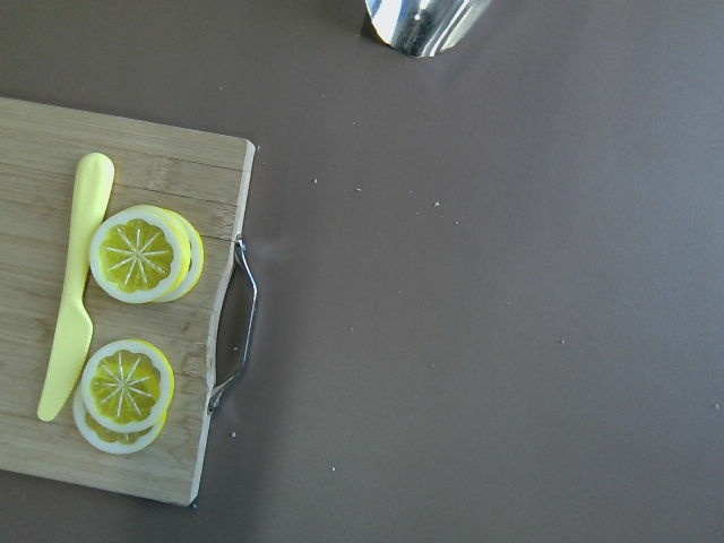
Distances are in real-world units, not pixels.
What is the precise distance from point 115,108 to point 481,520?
36.7cm

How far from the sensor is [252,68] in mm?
345

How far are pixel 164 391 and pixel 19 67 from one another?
0.238 m

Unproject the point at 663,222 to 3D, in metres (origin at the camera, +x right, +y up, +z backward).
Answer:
(0.196, 0.031, -0.341)

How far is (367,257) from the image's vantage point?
346 millimetres

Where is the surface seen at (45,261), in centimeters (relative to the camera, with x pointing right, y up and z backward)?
(-20.3, 0.5, -33.4)

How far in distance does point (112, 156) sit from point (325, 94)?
14.1 cm

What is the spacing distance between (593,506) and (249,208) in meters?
0.302

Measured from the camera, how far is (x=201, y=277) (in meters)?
0.333

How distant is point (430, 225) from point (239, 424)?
0.605 feet

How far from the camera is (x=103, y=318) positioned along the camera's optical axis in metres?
0.334

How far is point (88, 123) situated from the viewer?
331 millimetres

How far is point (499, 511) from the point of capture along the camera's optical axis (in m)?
0.348

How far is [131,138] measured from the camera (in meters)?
0.331

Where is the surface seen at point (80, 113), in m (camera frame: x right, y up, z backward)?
(-0.179, 0.099, -0.332)

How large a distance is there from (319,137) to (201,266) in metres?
0.113

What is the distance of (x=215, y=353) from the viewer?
0.347 m

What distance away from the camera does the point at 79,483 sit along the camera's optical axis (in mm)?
341
